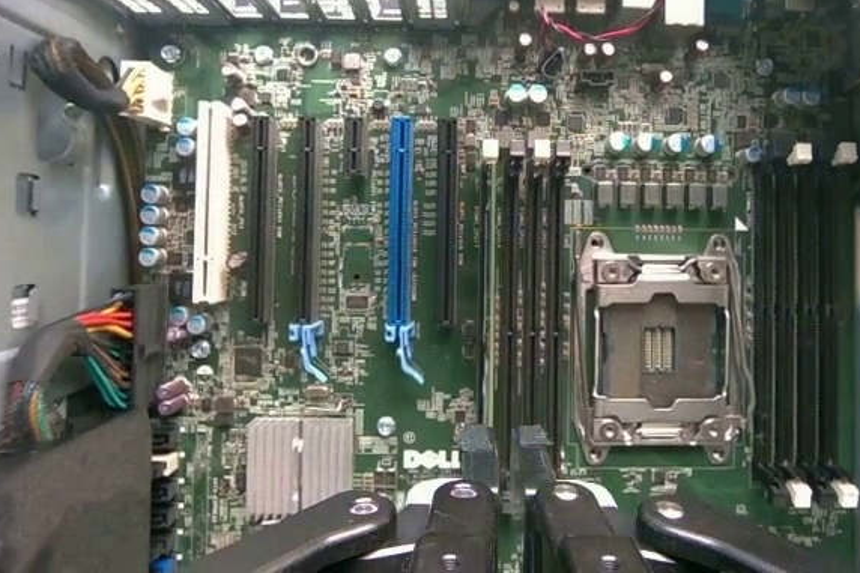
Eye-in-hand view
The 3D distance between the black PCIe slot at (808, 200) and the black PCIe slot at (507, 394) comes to 16.4 cm.
